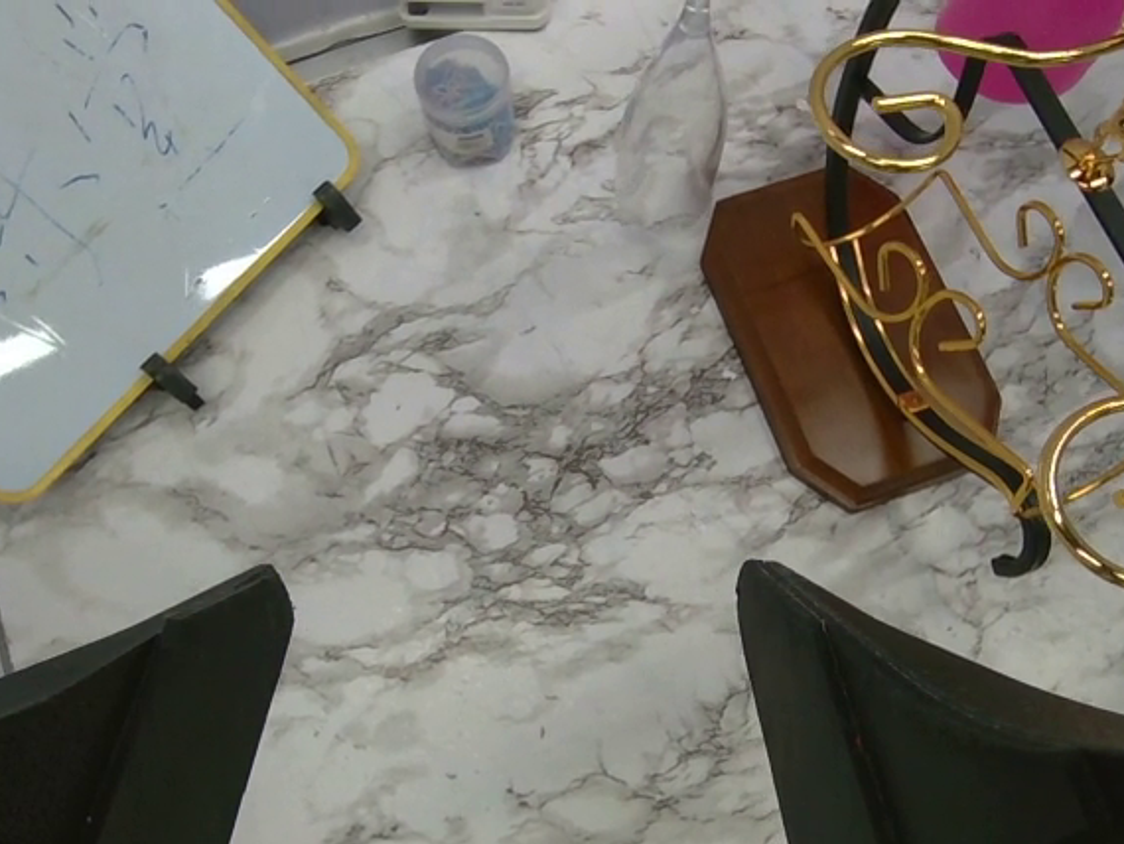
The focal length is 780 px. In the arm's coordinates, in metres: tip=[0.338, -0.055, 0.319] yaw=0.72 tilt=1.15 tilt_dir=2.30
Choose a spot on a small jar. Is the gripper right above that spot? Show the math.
Small jar: at (460, 70)
Going straight down, the gripper lands at: (537, 661)
Offset right in the image ≈ -0.046 m
Offset up in the image ≈ 0.349 m
Image right, in the arm's axes = (cos(yaw), sin(yaw)) = (cos(0.72), sin(0.72)) = (0.752, 0.659)
Image up, in the arm's axes = (-sin(yaw), cos(yaw)) = (-0.659, 0.752)
Move = offset right × image right + offset up × image up = -0.046 × (0.752, 0.659) + 0.349 × (-0.659, 0.752) = (-0.265, 0.232) m
Goal = tip + move = (0.338, -0.055) + (-0.265, 0.232) = (0.073, 0.177) m
Length of the move = √((-0.265)² + 0.232²) = 0.352 m
Lined up (within 0.02 m)? 0.352 ≥ 0.02, so no
